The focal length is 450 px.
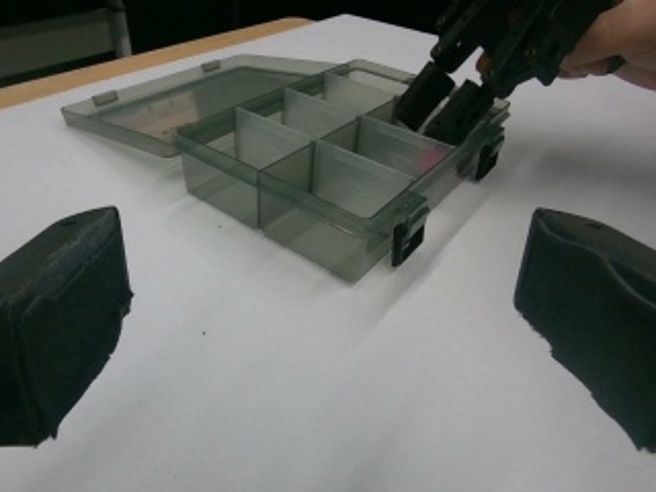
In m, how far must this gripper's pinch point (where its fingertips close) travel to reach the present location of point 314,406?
0.085

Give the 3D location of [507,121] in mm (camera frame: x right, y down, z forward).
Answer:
(160, -111, 413)

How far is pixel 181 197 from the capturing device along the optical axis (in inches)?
10.65

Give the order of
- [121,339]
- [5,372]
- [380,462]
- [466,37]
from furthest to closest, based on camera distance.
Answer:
[466,37]
[121,339]
[380,462]
[5,372]

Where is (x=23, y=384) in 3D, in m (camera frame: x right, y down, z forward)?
(-0.043, 0.020, 0.059)

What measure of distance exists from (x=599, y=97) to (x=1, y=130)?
56.2 centimetres

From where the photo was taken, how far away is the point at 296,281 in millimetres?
224

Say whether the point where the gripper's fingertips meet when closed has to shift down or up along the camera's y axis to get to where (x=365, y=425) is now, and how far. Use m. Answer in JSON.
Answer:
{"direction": "down", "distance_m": 0.065}

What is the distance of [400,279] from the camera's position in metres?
0.233

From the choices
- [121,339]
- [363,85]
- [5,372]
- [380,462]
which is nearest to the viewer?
[5,372]

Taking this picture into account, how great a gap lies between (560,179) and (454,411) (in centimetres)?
22.8

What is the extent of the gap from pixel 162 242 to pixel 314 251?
0.083m

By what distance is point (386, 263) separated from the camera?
0.242 m

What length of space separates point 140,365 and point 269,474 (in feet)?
0.226

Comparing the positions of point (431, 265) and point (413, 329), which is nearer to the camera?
point (413, 329)

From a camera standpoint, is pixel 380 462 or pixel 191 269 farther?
pixel 191 269

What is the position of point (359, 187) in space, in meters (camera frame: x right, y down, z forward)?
(0.017, -0.032, 0.250)

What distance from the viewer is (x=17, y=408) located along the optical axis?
0.060 metres

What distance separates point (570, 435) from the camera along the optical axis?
17.5cm

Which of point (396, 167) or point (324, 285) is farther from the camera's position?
point (396, 167)

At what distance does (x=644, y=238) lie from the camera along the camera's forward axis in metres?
0.285

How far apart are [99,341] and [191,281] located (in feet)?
0.464

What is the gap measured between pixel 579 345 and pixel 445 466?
98mm

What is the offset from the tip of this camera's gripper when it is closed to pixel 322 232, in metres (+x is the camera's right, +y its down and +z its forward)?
(-0.003, -0.009, 0.108)

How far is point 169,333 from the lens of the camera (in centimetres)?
19.0

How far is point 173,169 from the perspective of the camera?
0.295 meters

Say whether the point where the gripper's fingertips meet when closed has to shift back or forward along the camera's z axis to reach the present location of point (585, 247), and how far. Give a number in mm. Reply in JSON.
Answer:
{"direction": "back", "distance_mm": 31}
